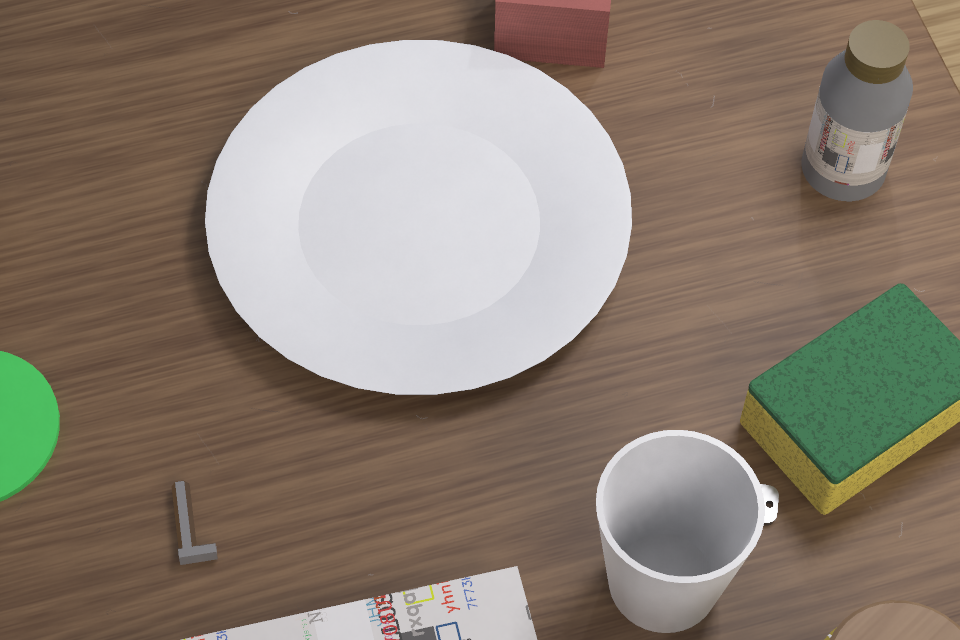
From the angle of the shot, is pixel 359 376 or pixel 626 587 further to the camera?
pixel 359 376

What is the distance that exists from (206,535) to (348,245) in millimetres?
176

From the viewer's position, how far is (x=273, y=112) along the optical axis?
109.0 centimetres

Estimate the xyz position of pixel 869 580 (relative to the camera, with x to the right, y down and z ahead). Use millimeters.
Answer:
(186, 125, 971)

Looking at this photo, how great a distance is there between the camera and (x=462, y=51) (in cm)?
111.1

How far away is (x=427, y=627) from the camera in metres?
0.934

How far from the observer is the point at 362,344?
102.2 centimetres

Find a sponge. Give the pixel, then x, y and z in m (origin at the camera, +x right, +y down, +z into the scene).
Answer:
(857,398), at (0.181, 0.038, 0.976)

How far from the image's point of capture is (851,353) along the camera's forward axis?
38.94 inches

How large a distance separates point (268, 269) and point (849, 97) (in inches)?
12.09

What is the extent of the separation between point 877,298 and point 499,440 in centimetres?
20.0

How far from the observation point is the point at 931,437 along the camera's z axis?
1002 mm

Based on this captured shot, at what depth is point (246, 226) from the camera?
105.6 cm

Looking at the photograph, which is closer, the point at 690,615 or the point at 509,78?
the point at 690,615

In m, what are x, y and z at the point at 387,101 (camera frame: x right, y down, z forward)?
(-0.050, -0.119, 1.103)

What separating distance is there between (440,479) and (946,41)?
1.145 m

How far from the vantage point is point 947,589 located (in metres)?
0.970

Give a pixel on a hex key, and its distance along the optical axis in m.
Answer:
[188,528], 0.973 m

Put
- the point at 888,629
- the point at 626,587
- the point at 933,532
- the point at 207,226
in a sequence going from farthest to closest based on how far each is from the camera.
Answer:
the point at 207,226
the point at 933,532
the point at 626,587
the point at 888,629
